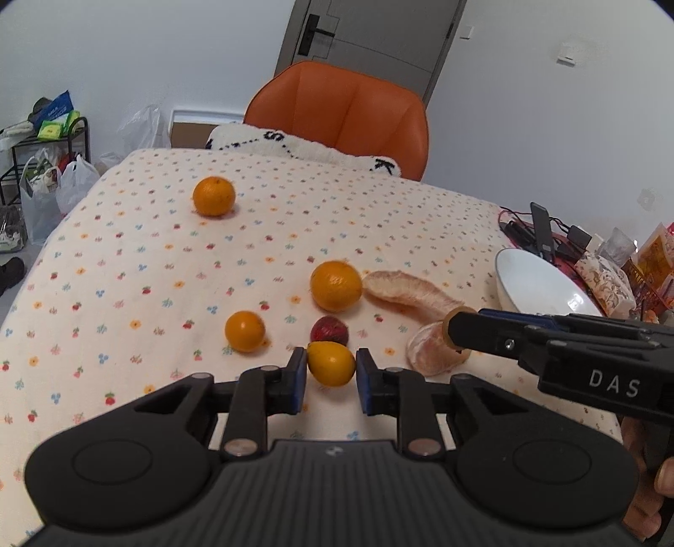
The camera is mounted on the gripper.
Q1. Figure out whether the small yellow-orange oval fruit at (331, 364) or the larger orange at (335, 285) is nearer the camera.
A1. I'd say the small yellow-orange oval fruit.

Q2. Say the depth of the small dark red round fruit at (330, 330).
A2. Approximately 19.9 centimeters.

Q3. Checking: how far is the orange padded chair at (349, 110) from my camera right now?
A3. Maybe 74.8 centimeters.

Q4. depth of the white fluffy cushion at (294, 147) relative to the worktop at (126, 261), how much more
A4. Depth difference is 47.3 centimeters.

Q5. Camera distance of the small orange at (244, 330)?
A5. Close to 17.9 centimeters.

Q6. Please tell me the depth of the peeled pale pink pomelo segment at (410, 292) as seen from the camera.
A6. Its depth is about 24.0 centimeters.

